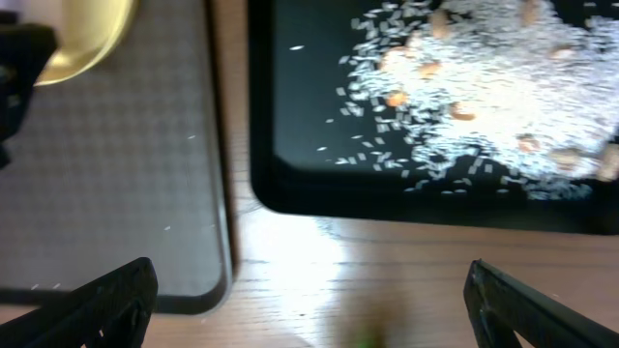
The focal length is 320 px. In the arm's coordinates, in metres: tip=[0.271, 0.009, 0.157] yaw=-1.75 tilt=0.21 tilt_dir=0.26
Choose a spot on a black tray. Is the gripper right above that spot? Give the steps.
Black tray: pixel (302, 185)
Where the gripper would land: (326, 168)
Error right in the image ≈ -0.020 m
Error up in the image ≈ -0.016 m
Image right, in the arm's axes = (cos(yaw), sin(yaw)) = (cos(-1.75), sin(-1.75)) = (-0.178, -0.984)
Image up, in the arm's axes = (-sin(yaw), cos(yaw)) = (0.984, -0.178)
Move = error right × image right + error up × image up = -0.020 × (-0.178, -0.984) + (-0.016) × (0.984, -0.178) = (-0.012, 0.023) m
Target = tip + move = (0.271, 0.009) + (-0.012, 0.023) = (0.259, 0.032) m
Distance to move = √((-0.012)² + 0.023²) = 0.026 m
Lined up (within 0.02 m)? 0.026 ≥ 0.02, so no
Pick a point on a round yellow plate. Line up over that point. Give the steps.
Round yellow plate: pixel (89, 22)
Where the gripper would land: (326, 168)
Error right in the image ≈ -0.186 m
Error up in the image ≈ 0.112 m
Image right, in the arm's axes = (cos(yaw), sin(yaw)) = (cos(-1.75), sin(-1.75)) = (-0.178, -0.984)
Image up, in the arm's axes = (-sin(yaw), cos(yaw)) = (0.984, -0.178)
Move = error right × image right + error up × image up = -0.186 × (-0.178, -0.984) + 0.112 × (0.984, -0.178) = (0.143, 0.163) m
Target = tip + move = (0.271, 0.009) + (0.143, 0.163) = (0.414, 0.172) m
Distance to move = √(0.143² + 0.163²) = 0.217 m
Already lined up (within 0.02 m)? 0.217 ≥ 0.02, so no
